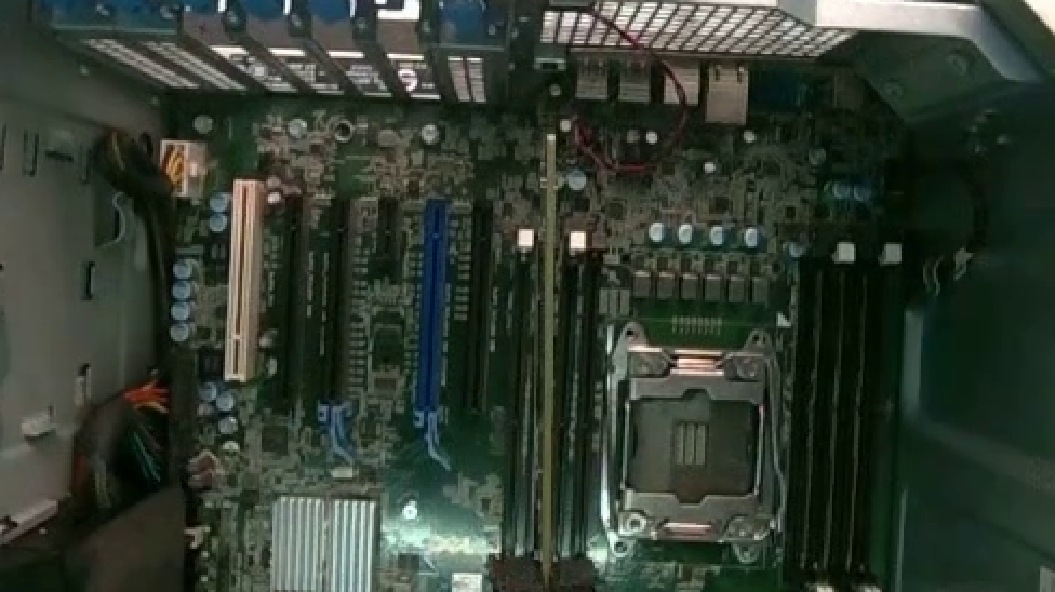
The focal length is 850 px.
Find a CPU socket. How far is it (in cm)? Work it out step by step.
Location: (690, 465)
Endpoints: (691, 348), (691, 541)
Size in pixels = 541 - 348 = 193 px
Actual size ≈ 8.5 cm
Depth = focal length × actual size / size in pixels = 850 × 8.5 / 193 = 37.4 cm
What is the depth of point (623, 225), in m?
0.378
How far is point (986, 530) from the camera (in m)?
0.309
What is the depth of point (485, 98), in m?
0.359
